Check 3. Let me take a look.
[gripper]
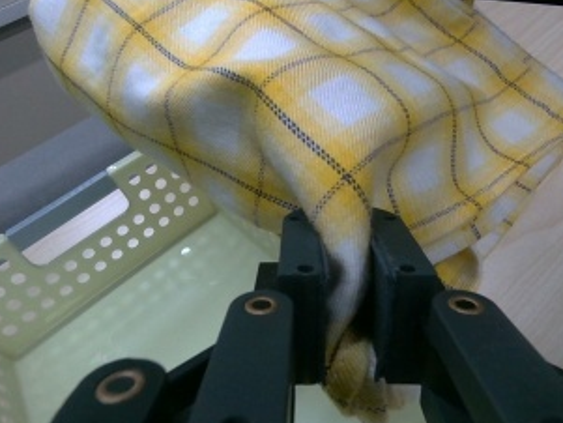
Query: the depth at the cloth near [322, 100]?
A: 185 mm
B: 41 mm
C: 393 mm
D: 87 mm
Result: D
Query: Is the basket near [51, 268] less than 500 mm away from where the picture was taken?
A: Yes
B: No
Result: A
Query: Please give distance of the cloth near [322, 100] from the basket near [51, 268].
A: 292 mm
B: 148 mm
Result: A
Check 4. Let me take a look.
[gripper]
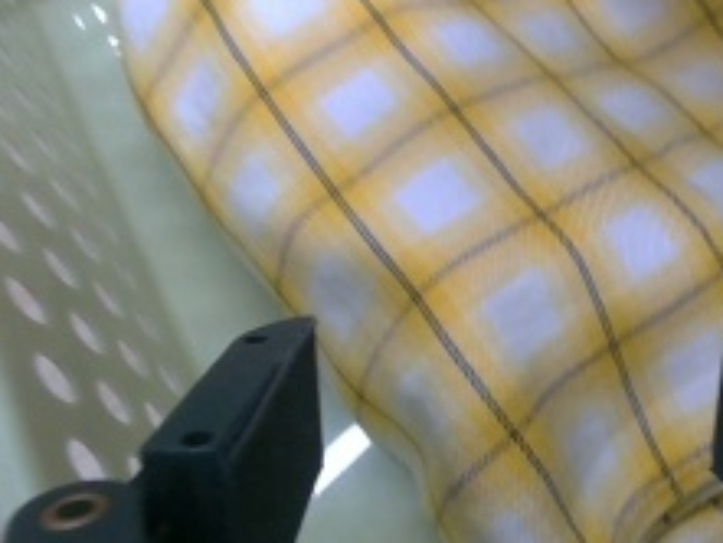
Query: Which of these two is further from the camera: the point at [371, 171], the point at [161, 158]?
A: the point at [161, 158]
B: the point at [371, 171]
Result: A
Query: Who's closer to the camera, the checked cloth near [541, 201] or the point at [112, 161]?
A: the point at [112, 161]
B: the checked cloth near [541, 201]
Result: B
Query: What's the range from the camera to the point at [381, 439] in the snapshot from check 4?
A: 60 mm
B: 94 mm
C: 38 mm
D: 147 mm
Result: D
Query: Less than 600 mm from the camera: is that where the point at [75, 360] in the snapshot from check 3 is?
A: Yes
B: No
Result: A
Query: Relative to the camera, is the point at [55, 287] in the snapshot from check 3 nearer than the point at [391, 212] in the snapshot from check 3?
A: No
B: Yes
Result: A
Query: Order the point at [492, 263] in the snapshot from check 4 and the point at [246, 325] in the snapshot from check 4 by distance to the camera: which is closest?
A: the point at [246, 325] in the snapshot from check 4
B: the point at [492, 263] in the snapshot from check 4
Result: B
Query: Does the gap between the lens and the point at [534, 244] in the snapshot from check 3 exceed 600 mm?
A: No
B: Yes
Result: A
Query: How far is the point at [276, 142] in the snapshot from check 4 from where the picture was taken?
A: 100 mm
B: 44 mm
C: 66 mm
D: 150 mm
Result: D
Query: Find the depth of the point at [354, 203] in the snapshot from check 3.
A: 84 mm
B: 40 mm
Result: A
